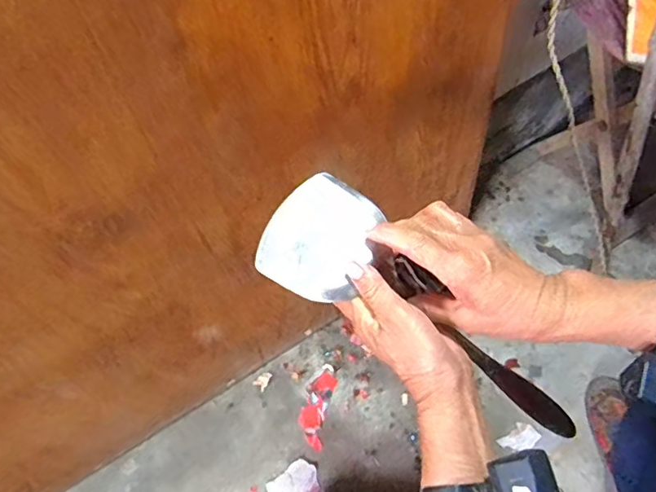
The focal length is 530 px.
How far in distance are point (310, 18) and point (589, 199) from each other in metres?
0.793

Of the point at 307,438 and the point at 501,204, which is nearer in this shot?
the point at 307,438

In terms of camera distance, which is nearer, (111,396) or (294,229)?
(294,229)

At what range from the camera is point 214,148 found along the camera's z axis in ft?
1.632

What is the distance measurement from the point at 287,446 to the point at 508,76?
70.8cm

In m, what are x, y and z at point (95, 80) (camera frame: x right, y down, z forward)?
(-0.167, -0.119, 0.386)

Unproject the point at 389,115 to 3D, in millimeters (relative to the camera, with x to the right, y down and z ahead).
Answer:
(72, -152, 615)

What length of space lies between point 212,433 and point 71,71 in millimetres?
661

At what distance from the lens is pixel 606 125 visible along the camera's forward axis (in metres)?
0.864

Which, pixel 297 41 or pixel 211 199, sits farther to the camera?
pixel 211 199

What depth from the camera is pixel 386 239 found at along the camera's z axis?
1.243 ft

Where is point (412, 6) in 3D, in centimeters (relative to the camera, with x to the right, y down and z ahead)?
(8.2, -23.1, 50.9)

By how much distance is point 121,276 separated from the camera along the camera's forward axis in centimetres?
55.3

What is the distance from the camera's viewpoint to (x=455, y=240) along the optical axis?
1.214 ft

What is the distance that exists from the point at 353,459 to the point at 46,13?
28.71 inches

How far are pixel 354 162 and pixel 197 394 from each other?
0.461m

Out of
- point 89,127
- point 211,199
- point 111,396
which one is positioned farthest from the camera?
point 111,396

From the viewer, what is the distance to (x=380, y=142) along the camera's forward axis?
0.639m

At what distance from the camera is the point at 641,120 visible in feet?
2.103

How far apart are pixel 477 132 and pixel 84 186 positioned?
0.524 metres

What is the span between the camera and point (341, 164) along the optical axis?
0.614 meters

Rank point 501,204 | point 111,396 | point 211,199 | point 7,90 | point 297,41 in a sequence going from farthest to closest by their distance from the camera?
1. point 501,204
2. point 111,396
3. point 211,199
4. point 297,41
5. point 7,90

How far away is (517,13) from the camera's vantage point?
790 millimetres
